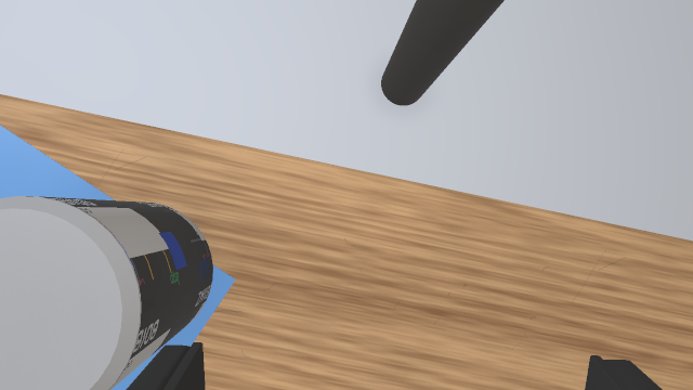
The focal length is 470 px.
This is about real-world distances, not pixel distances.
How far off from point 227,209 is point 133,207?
2.51 inches

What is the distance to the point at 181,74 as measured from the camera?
0.93 m

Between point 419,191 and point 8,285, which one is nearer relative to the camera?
point 8,285

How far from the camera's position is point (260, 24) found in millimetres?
945

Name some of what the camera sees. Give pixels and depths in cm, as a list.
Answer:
- can (93, 288): 14.6 cm

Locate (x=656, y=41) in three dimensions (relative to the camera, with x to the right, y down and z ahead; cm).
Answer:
(65.4, -32.3, 98.8)

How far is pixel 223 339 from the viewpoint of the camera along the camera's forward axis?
256 millimetres

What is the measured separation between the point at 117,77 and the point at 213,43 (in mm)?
200

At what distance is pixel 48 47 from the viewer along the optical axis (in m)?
0.92

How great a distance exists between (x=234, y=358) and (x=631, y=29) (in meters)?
1.08

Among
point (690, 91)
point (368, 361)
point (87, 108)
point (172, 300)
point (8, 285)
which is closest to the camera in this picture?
point (8, 285)

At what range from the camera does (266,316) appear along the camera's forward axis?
25.8 cm

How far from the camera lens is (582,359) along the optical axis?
10.48 inches

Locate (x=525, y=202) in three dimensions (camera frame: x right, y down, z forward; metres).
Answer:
(0.367, 0.014, 0.961)

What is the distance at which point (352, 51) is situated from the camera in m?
0.95

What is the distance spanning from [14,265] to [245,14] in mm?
892

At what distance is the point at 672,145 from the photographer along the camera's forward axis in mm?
982
